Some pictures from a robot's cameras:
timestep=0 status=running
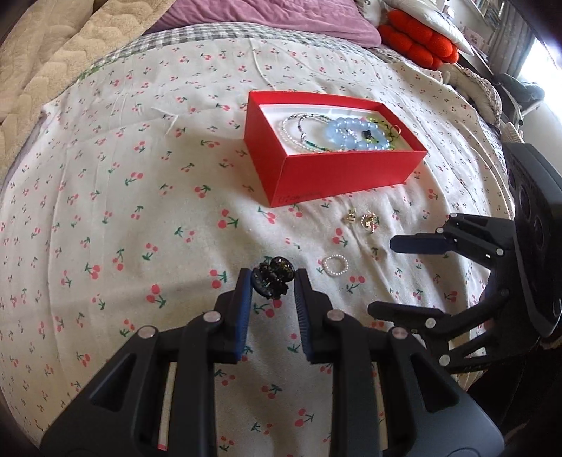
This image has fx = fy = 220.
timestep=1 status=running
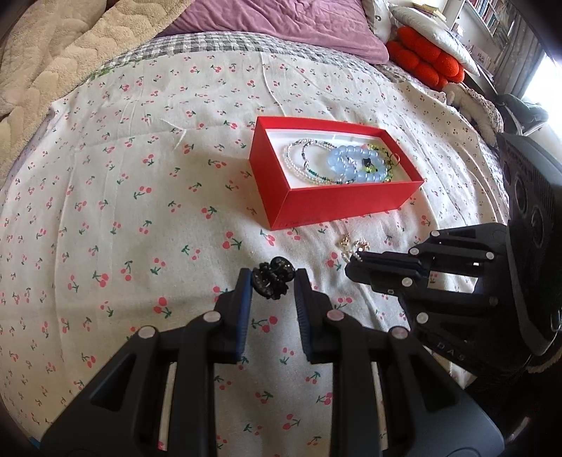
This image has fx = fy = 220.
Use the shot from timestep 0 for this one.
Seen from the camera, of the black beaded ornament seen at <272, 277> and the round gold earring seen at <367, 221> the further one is the round gold earring.
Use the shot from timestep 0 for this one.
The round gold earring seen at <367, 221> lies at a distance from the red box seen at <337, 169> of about 64mm.
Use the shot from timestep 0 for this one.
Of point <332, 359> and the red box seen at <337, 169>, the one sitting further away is the red box seen at <337, 169>.
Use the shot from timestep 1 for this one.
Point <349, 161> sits 212mm from the camera.
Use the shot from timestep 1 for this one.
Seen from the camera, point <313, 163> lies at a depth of 197mm.
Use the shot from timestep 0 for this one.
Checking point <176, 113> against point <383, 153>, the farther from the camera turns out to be point <176, 113>.
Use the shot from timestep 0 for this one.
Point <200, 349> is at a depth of 59mm.
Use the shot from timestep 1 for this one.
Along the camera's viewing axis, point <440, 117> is 393mm out.
